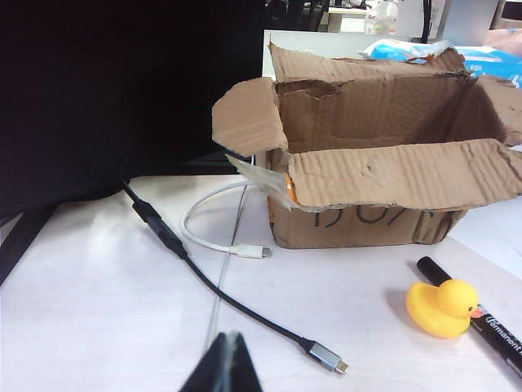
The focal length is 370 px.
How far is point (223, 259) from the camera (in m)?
0.350
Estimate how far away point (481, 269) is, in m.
0.360
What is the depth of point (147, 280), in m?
0.321
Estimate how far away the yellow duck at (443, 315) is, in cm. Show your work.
Physical size ~ 3.9 cm
Endpoints: (441, 284), (445, 337)
Size in pixels = sqrt((445 - 441)**2 + (337 - 284)**2) = 53 px
Distance = focal length * physical size / size in pixels = 370 * 3.9 / 53 = 27.2 cm
